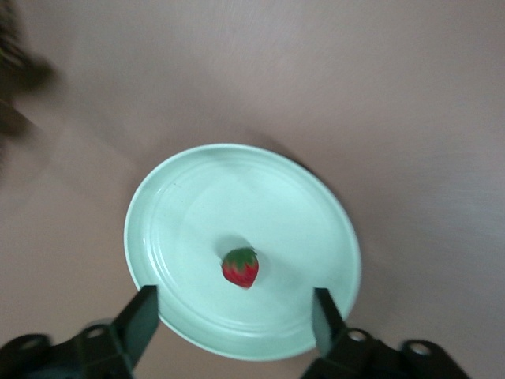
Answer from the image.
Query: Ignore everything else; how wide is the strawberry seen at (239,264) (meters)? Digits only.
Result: 0.030
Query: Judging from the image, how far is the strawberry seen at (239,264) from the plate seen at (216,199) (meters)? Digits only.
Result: 0.057
